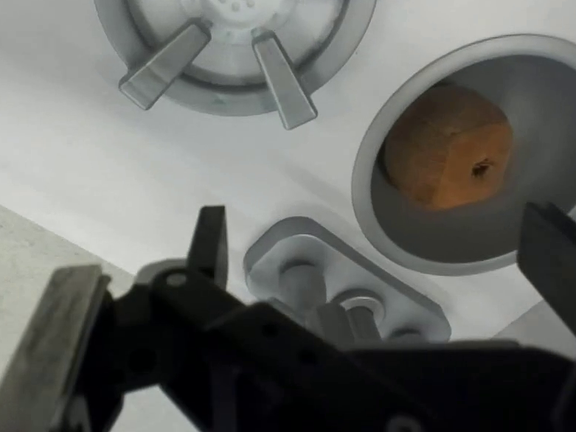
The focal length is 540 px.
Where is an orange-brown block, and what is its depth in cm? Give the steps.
Position in the image: (456, 151)
Endpoints: (414, 203), (486, 98)
Apparent size = √((486 − 414)² + (203 − 98)²) = 127 px
True size ≈ 8.1 cm
Distance = focal length × true size / apparent size = 540 × 8.1 / 127 = 34.4 cm
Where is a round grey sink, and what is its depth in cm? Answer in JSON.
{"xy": [559, 115], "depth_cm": 34.9}
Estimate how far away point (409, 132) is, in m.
0.34
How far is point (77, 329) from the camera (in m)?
0.10
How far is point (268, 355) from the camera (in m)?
0.09
